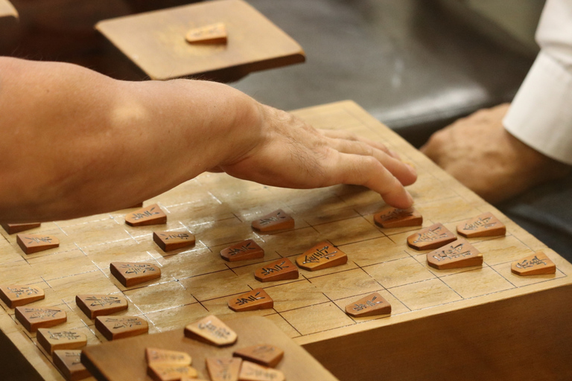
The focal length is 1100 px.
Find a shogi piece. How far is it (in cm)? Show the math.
Position in the image: (455, 256)
Endpoints: (427, 259), (481, 254)
Span in the image = sqrt((481 - 427)^2 + (259 - 254)^2) = 54 px
Actual span: about 2.8 cm
Depth = focal length * actual span / span in the image = 1100 * 2.8 / 54 = 57.0 cm
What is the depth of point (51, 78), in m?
0.477
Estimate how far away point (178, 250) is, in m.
0.568
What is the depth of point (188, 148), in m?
0.519
